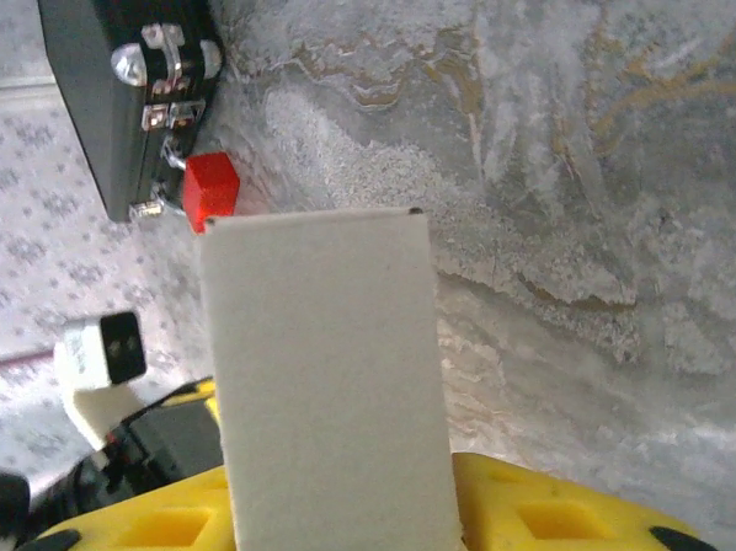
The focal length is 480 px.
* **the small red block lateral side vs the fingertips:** left
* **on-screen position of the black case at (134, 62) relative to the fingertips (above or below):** above
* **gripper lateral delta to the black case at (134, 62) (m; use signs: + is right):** -0.128
